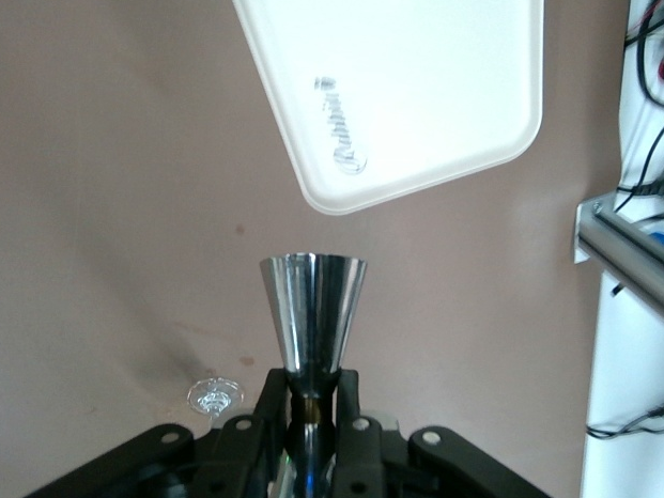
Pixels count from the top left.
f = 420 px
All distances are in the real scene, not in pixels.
Straight-line distance, point (561, 64) to point (202, 127): 308 mm.
Given point (29, 294) and point (202, 127), the farther one from the lens is point (29, 294).
When point (63, 391) and point (561, 64) are compared by distance to the camera, the closer is point (561, 64).
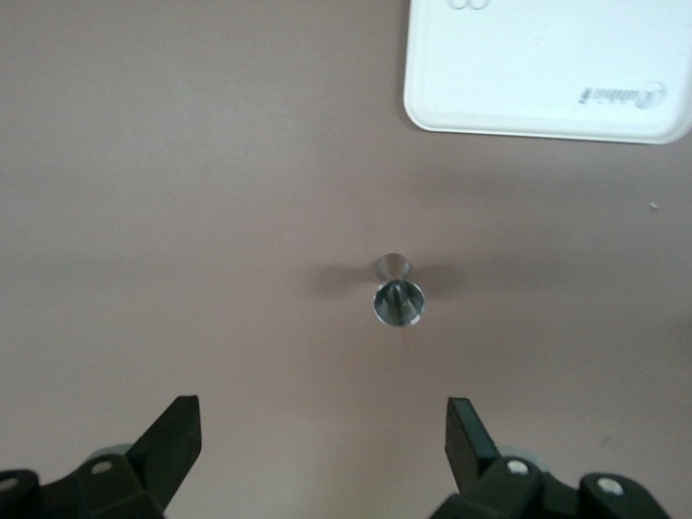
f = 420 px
Straight-line distance, point (83, 455) to point (159, 366): 187 mm.
When point (587, 302) and point (183, 466) are compared by distance to the camera, the closer is point (183, 466).
